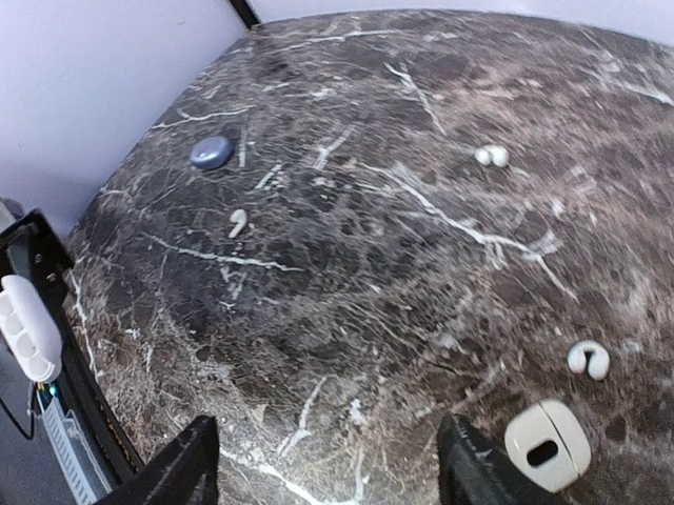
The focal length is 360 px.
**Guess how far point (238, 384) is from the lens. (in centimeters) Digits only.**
28.0

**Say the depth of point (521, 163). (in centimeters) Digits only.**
27.4

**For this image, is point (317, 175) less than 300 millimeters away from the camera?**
no

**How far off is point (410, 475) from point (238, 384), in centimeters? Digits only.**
15.5

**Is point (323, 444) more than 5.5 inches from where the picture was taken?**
yes

